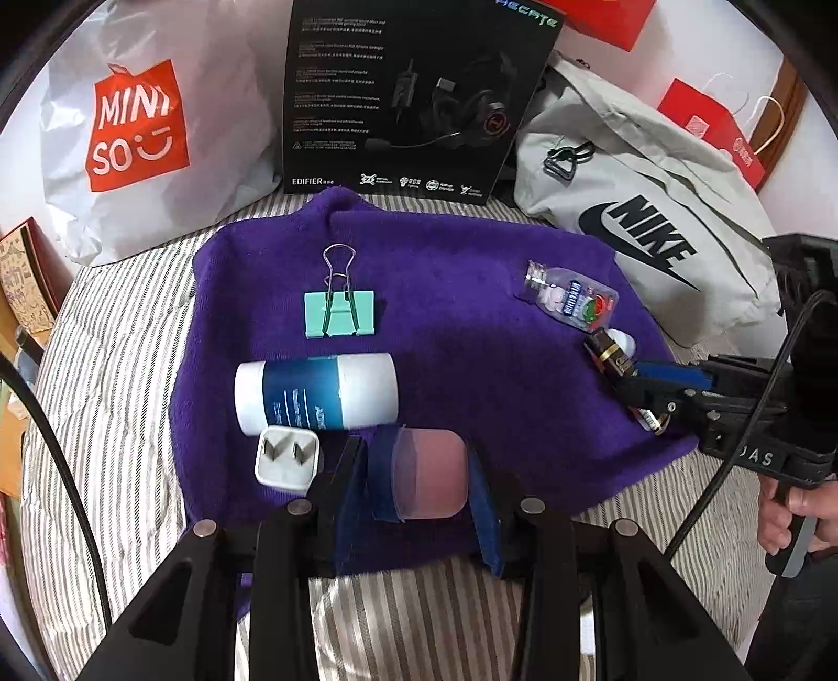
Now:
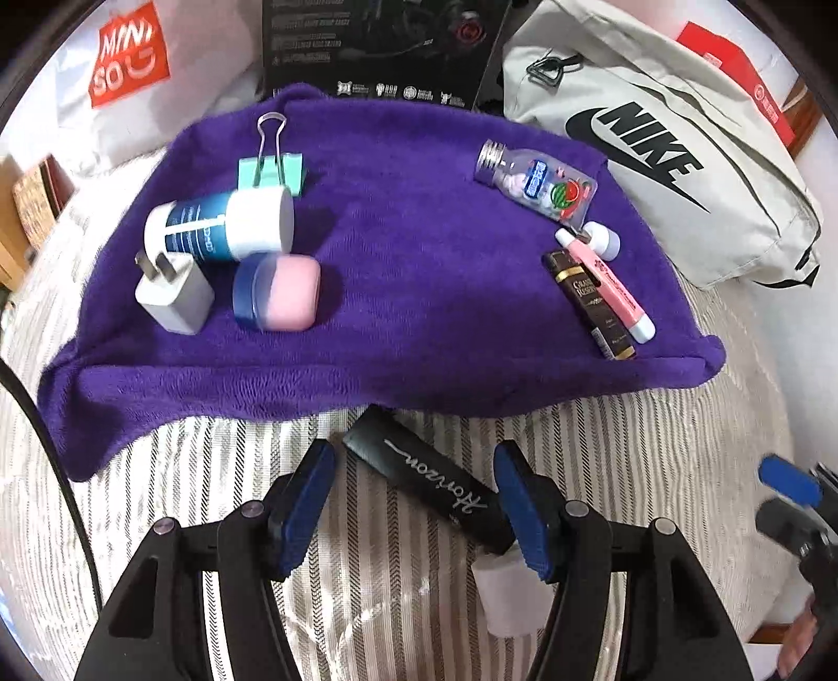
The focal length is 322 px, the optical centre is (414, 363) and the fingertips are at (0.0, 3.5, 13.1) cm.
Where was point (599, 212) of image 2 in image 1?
[616, 317]
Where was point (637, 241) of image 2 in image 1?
[646, 336]
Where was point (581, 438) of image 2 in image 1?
[619, 513]
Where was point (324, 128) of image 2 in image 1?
[369, 241]
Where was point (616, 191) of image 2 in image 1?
[621, 279]
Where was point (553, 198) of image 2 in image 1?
[585, 314]
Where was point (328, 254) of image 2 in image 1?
[421, 405]
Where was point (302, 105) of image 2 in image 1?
[348, 216]
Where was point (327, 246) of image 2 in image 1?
[417, 396]
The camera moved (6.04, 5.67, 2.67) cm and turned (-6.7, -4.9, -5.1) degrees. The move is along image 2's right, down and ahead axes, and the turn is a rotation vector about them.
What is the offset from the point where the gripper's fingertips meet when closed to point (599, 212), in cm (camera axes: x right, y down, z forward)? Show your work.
Same point in image 1: (616, 317)
Lens distortion: too large to triangulate
Estimated depth ~ 19.7 cm
Right of the camera ~ 14.1 cm
Down from the camera ~ -11.5 cm
Offset = (right, down, depth) - fingertips = (14.1, -11.5, 19.7) - (0.0, 3.5, 13.1) = (14.1, -15.0, 6.6) cm
Between the fingers? no
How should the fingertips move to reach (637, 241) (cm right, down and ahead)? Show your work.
Same point in image 1: (646, 336)
Lens distortion: too large to triangulate
Estimated depth ~ 17.3 cm
Right of the camera ~ 15.6 cm
Down from the camera ~ -8.5 cm
Offset = (right, down, depth) - fingertips = (15.6, -8.5, 17.3) - (0.0, 3.5, 13.1) = (15.6, -12.0, 4.2) cm
Between the fingers? no
